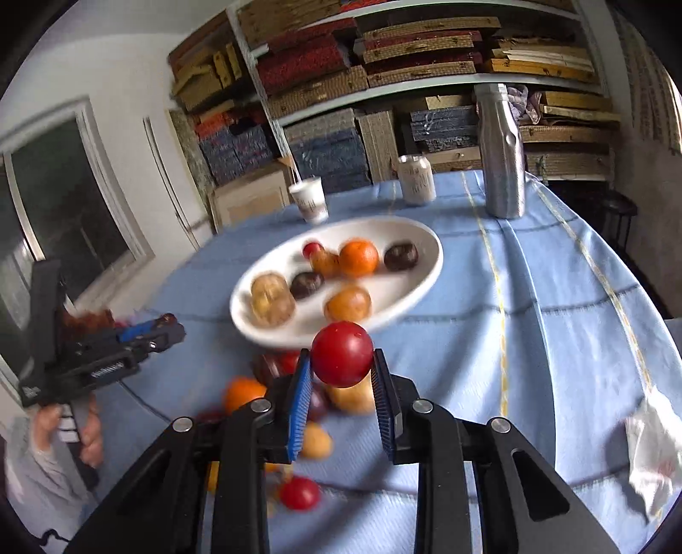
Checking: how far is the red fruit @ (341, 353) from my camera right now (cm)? Its depth is about 10.7cm.
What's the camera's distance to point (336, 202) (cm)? Point (336, 202) sits about 60.4cm away.
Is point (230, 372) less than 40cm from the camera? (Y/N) Y.
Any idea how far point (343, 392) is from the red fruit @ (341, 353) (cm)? Around 8.4cm.
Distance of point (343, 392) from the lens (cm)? It's about 17.7cm away.
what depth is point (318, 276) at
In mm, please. Looks like 307mm.
